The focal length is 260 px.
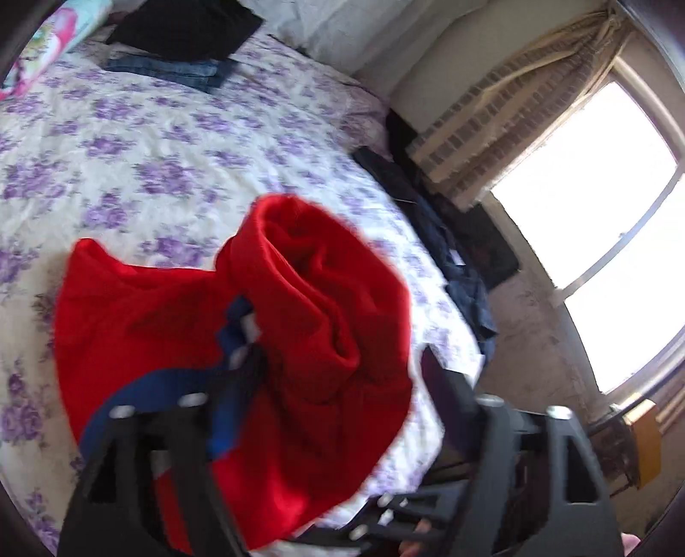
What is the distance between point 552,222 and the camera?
0.723m

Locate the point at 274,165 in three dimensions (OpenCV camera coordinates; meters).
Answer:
(-0.092, -0.163, 0.337)

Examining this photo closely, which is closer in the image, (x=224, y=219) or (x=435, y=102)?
(x=224, y=219)

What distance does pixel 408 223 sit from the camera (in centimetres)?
58.2

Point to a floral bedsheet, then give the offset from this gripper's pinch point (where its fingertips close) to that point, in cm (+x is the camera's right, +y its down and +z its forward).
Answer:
(150, 154), offset (-19.5, -16.5, 6.5)

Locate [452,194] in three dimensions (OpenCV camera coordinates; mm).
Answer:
(377, -295, 800)

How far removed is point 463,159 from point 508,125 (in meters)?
0.203

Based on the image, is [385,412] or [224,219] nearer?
[385,412]

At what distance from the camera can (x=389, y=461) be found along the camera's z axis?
0.634 ft

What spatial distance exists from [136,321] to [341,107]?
30.99 inches

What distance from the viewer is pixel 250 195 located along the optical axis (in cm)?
26.2

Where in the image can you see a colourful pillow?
(47, 47)

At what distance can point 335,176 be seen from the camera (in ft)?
1.510

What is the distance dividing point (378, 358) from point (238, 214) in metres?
0.202

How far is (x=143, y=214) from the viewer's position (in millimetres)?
164

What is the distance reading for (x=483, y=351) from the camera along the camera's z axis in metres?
0.471

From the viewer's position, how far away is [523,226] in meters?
0.789

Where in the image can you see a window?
[600, 223]

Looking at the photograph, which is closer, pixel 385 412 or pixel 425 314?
pixel 385 412

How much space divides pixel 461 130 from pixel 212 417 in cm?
86.7
